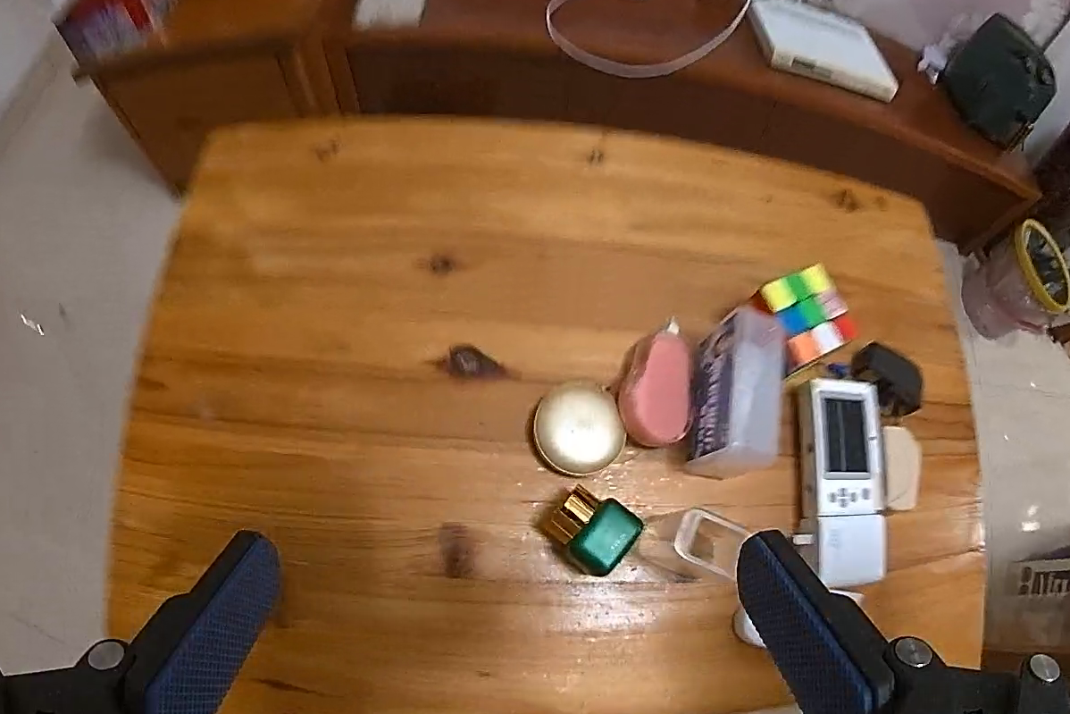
Q: I need to know which of the gold cap and the wooden table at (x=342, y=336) is farther from the camera.
A: I'd go with the wooden table.
Q: Work out how far the pink oval case is from the camera's viewpoint.
A: Depth: 30.3 cm.
Q: gripper aperture needed for the round cream compact?
A: Something like 5.2 cm.
